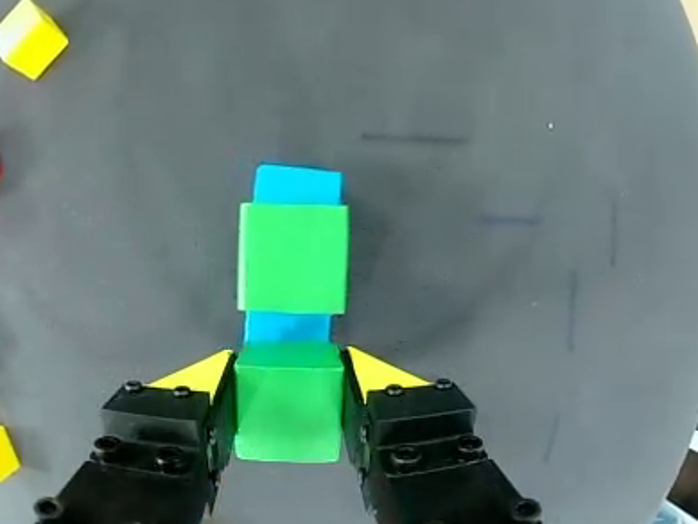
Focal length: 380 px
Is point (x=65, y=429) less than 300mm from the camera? Yes
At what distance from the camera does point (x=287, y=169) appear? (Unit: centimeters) That's 12.8cm.
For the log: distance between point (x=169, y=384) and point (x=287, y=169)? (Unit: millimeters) Estimated: 81mm.
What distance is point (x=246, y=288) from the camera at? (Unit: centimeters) About 10.2cm from the camera.
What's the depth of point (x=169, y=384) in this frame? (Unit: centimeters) Point (x=169, y=384) sits about 8.1cm away.
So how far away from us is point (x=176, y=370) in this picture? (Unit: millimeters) 156mm from the camera.
